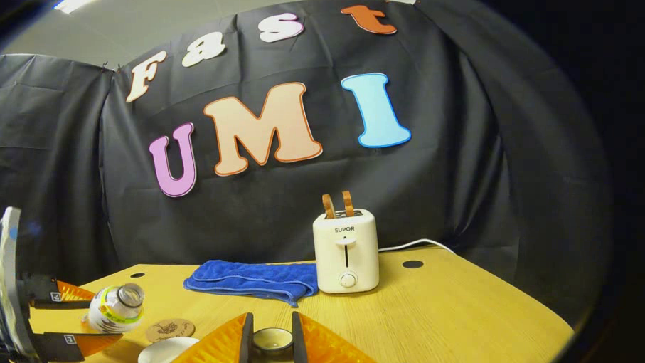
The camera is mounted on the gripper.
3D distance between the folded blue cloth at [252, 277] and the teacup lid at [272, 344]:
0.412 metres
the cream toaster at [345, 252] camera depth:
0.405 metres
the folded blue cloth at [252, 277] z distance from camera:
0.458 metres
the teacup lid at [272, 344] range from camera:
0.096 metres
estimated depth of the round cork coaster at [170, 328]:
0.246 metres
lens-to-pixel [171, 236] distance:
0.757 metres
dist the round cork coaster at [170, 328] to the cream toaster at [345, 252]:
0.367 metres
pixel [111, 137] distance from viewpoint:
0.814 metres
